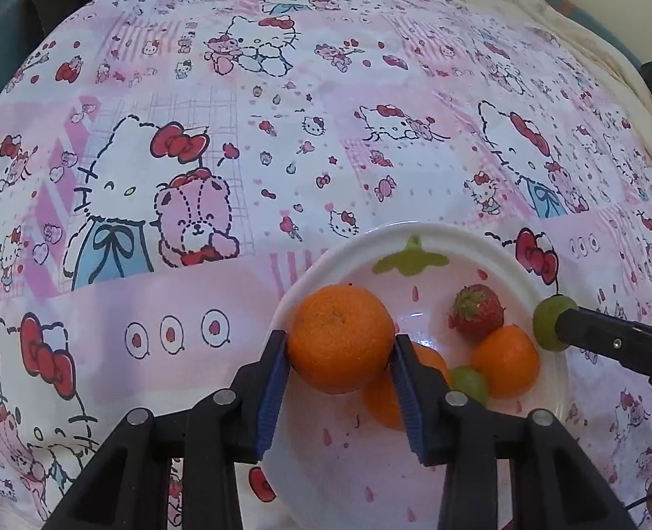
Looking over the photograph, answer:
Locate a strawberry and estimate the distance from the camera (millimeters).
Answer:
(476, 310), 154 millimeters

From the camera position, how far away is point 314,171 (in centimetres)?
18.0

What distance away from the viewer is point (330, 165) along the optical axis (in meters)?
0.184

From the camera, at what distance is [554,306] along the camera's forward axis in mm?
136

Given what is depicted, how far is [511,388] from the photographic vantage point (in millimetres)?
135

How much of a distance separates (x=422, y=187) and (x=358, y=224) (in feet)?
0.189

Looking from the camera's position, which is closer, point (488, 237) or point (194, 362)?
point (194, 362)

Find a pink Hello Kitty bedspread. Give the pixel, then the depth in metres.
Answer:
(190, 147), 0.168 metres

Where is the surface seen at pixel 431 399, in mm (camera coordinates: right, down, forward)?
(30, 39, 77)

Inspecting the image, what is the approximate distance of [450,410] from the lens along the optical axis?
69 millimetres

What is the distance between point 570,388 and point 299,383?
0.201m

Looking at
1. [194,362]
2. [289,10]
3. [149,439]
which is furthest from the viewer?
[289,10]

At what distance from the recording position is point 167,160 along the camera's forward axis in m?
0.163

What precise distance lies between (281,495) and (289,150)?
0.193 meters

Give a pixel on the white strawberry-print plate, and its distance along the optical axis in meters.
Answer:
(434, 244), 0.171 meters

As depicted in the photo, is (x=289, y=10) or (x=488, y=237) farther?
(x=289, y=10)

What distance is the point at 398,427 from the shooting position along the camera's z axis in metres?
0.125

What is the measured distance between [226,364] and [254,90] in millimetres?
197

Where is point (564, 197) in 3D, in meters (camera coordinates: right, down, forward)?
(0.226, -0.065, 0.214)

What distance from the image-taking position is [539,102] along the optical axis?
0.281m

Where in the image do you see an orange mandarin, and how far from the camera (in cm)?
(340,336), 10.1 cm

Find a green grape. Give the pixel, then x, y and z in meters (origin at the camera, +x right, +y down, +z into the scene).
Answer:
[471,383], at (0.075, 0.062, 0.134)
